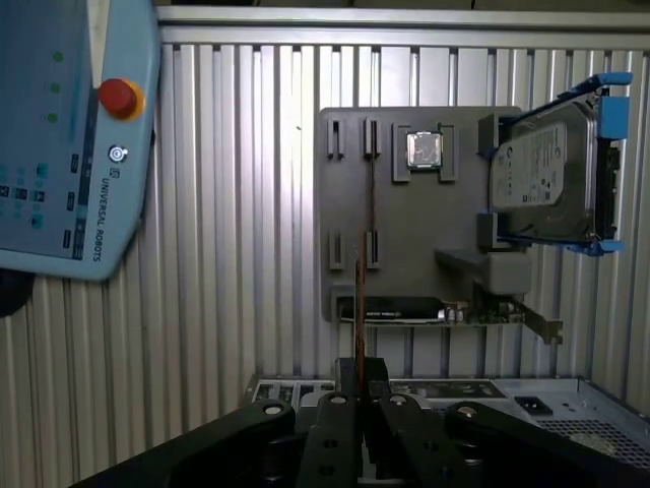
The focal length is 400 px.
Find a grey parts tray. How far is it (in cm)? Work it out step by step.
Pixel: (428, 205)
Endpoints: (318, 214), (485, 211)
Size in the image = sqrt((485 - 318)^2 + (214 - 211)^2) = 167 px
Real size ≈ 17.0 cm
Depth = focal length * real size / size in the image = 400 * 17.0 / 167 = 40.7 cm
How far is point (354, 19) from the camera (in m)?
0.397
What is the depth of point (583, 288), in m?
0.425
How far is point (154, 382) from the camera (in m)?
0.421
